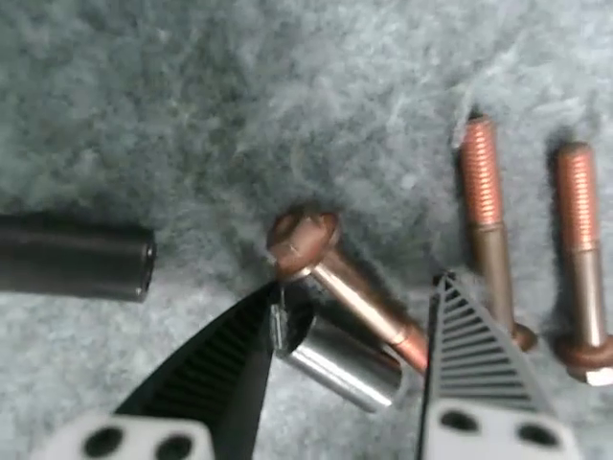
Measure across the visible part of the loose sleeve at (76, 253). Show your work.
Actual size ≈ 2.0 cm
Endpoints: (73, 296), (79, 217)
Apparent size = √((79 − 73)² + (296 − 217)²) = 79 px
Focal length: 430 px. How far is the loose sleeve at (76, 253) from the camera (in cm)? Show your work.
Distance from the camera = focal length × actual size ÷ apparent size = 430 × 2.0 ÷ 79 = 10.9 cm
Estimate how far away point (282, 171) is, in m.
0.115
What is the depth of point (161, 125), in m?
0.107
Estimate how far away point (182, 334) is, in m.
0.124
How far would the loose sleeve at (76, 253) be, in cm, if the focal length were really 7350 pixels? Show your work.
Distance from the camera = focal length × actual size ÷ apparent size = 7350 × 2.0 ÷ 79 = 186.1 cm
